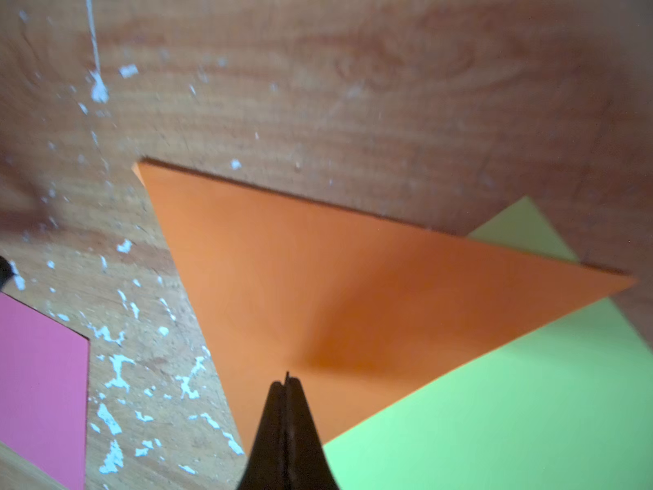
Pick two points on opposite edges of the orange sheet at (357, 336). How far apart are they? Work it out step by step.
Real size: about 10.7 cm
Edges: (333, 437), (386, 220)
Size in the image = sqrt((386 - 333)^2 + (437 - 220)^2) = 223 px
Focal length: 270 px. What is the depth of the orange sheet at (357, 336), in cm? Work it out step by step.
Depth = focal length * real size / size in the image = 270 * 10.7 / 223 = 13.0 cm
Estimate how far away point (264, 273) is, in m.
0.134
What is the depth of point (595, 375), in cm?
10.2
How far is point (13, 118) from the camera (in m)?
0.165
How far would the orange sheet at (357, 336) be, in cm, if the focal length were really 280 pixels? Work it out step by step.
Depth = focal length * real size / size in the image = 280 * 10.7 / 223 = 13.4 cm
